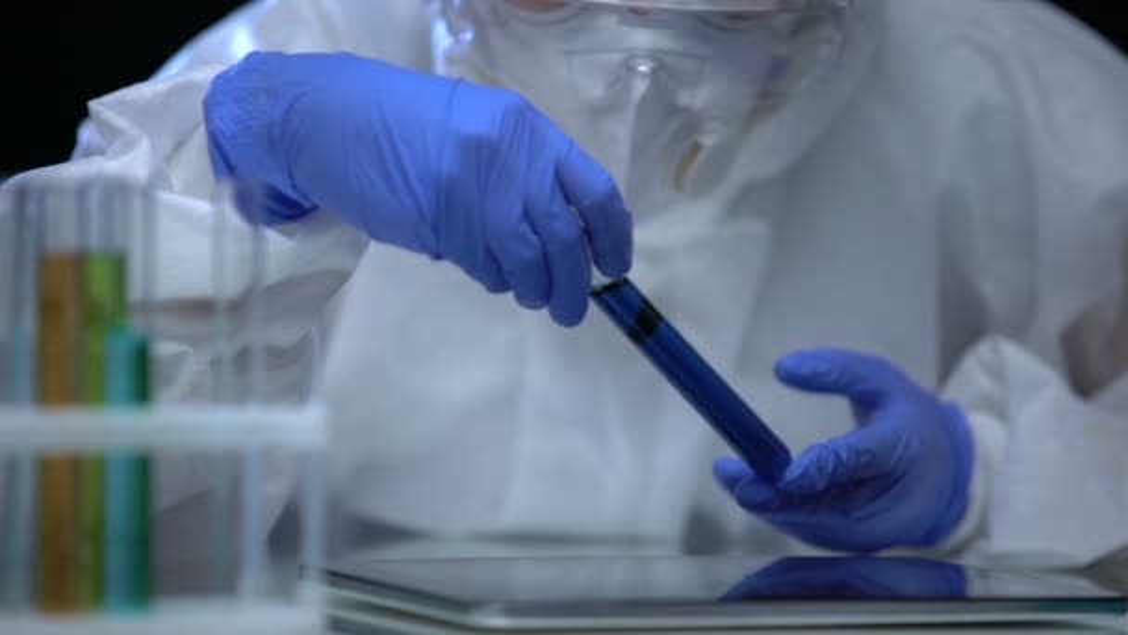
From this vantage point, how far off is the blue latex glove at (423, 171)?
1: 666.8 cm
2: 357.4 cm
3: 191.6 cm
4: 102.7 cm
4: 102.7 cm
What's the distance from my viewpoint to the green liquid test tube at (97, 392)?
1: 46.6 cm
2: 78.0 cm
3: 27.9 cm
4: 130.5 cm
2: 78.0 cm
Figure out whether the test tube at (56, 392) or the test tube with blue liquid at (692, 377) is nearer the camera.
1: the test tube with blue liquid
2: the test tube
2: the test tube
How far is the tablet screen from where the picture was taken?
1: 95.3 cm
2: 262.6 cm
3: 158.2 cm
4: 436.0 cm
1: 95.3 cm
